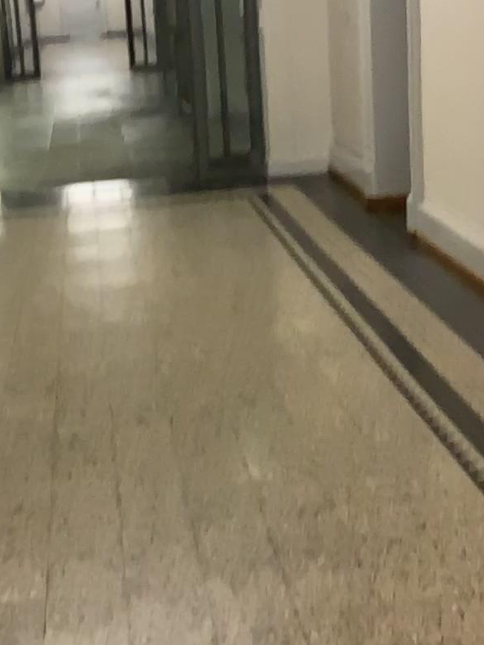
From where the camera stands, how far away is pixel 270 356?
5.03m

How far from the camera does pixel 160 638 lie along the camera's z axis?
3.01 meters

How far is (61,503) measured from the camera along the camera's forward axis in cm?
378

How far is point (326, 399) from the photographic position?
4.54 m

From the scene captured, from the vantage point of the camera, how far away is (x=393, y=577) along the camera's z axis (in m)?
3.25
